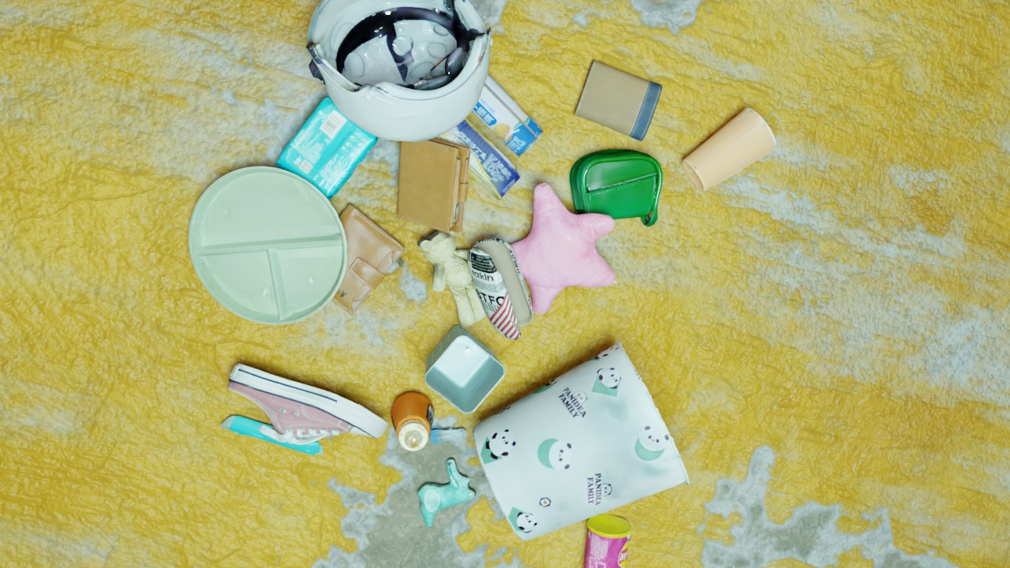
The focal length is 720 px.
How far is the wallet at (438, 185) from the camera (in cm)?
102.8
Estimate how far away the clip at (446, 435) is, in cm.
113.5
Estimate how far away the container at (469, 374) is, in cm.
107.2
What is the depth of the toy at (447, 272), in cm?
108.2
